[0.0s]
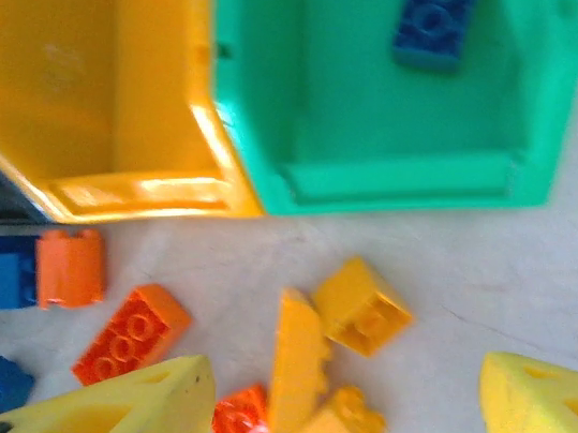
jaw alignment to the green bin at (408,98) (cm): 3 right, 3 up
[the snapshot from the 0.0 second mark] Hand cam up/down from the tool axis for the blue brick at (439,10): up
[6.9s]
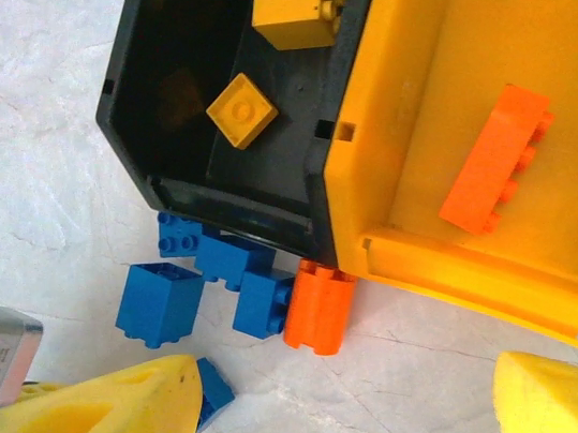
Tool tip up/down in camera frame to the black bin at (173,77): up
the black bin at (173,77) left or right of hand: left
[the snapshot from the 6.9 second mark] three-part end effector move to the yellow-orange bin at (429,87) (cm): 5 right, 4 up, 16 forward
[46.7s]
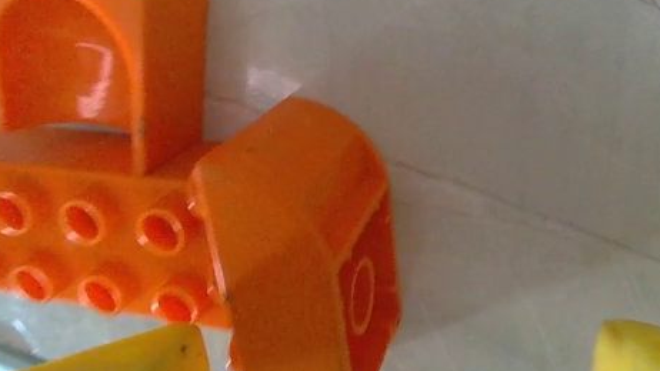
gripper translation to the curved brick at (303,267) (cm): 1 left, 2 up, 0 back
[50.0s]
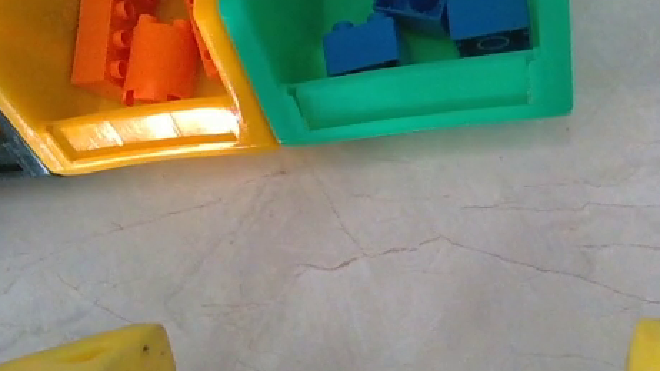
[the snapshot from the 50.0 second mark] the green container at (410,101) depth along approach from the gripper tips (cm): 14
